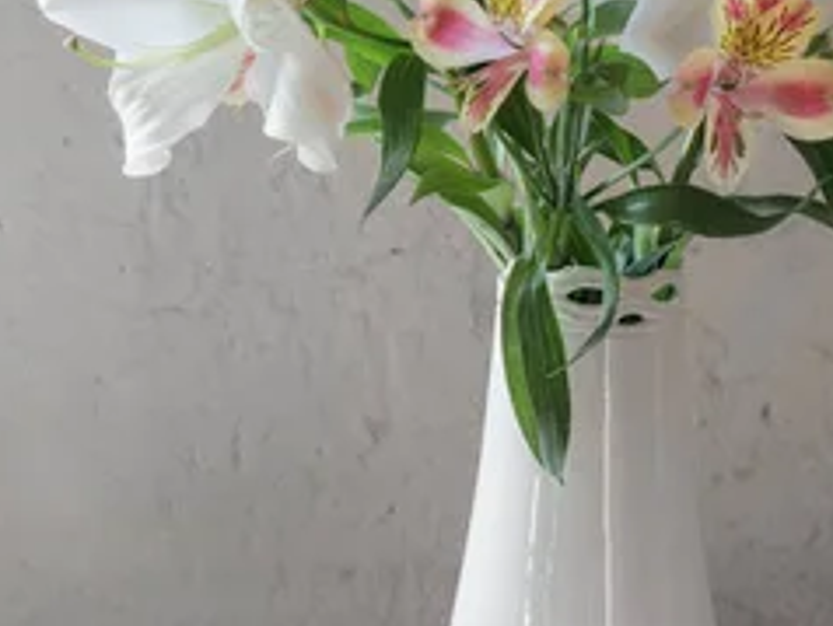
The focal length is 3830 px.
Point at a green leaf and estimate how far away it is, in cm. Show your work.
Pixel: (537, 365)
Edge pixels: (519, 260), (554, 477)
Size in the image = sqrt((554 - 519)**2 + (477 - 260)**2) = 220 px
True size ~ 9.9 cm
Depth = focal length * true size / size in the image = 3830 * 9.9 / 220 = 172.3 cm
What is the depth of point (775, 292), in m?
2.214
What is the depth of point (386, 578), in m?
2.228
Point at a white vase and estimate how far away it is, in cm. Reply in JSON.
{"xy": [589, 575], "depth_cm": 177.7}
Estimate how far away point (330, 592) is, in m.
2.228
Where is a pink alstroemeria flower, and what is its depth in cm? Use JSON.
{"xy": [761, 75], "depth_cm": 164.9}
